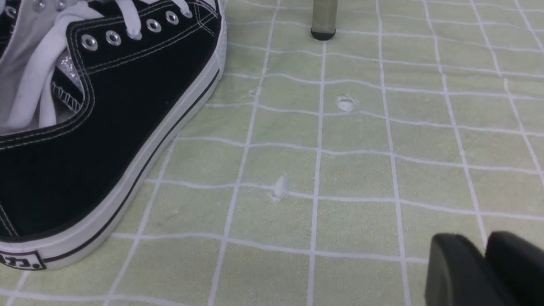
<question>Need depth of the point at <111, 194> from the camera. Use inches. Tell me briefly.</question>
<answer>It's roughly 10.1 inches from the lens.</answer>
<question>How far does the camera sit from the point at <443, 81> (inches)? Tell me briefly.</question>
<answer>It's about 14.9 inches away.</answer>
<question>Could you estimate how much farther the point at <406, 128> is from the camera than the point at <380, 198> (inches)? Tell me briefly.</question>
<answer>By about 1.9 inches.</answer>
<question>How far away does the point at <150, 185> sit from the point where this was shot (inches)? Tell me briefly.</question>
<answer>Roughly 11.4 inches.</answer>
<question>Estimate the camera's range to the point at <421, 183>. Use inches. Tell me briefly.</question>
<answer>The point at <421, 183> sits about 11.7 inches away.</answer>
<question>Work out how far the point at <147, 5> is from the camera's viewpoint. Use inches. Tell me briefly.</question>
<answer>That's 12.3 inches.</answer>
<question>How far does the point at <421, 183> sit from the point at <380, 198> (inches)? Tell me briefly.</question>
<answer>The distance is about 1.2 inches.</answer>
